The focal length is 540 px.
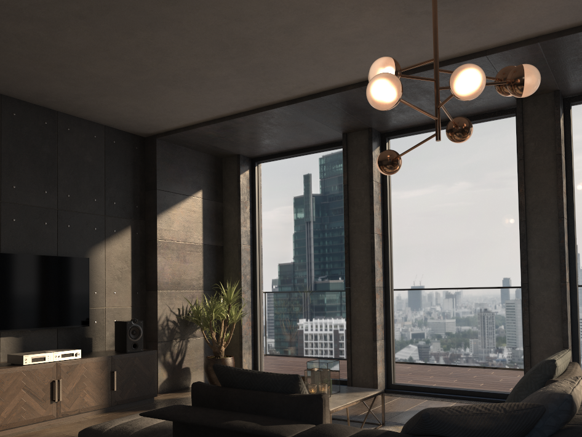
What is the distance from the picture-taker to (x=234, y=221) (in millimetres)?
7309

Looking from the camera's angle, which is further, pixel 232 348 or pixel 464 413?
pixel 232 348

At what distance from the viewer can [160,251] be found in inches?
253

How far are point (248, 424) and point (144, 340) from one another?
4419 mm

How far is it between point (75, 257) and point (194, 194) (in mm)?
1873

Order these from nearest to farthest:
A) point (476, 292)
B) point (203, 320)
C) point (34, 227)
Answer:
1. point (34, 227)
2. point (476, 292)
3. point (203, 320)

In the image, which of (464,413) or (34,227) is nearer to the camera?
(464,413)

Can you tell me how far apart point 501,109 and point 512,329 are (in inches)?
89.3

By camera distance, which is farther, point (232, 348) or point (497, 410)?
point (232, 348)

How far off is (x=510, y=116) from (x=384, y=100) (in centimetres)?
343

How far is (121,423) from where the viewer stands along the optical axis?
320 centimetres

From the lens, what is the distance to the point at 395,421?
4636mm

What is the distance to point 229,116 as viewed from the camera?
19.5ft

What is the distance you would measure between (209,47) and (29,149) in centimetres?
227

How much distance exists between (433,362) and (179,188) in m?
3.65

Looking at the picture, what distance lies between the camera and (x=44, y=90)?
517cm

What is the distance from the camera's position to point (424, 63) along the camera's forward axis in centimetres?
353

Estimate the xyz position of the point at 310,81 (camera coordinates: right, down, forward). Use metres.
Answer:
(0.17, -1.23, 5.08)

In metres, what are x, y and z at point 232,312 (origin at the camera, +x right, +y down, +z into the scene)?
(-0.71, 1.15, 6.55)

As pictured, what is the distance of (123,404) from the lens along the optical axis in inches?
210

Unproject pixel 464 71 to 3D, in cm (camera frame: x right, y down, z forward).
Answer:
(91, -77, 298)

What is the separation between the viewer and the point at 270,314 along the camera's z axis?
715cm

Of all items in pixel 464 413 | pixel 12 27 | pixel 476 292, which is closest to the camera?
pixel 464 413
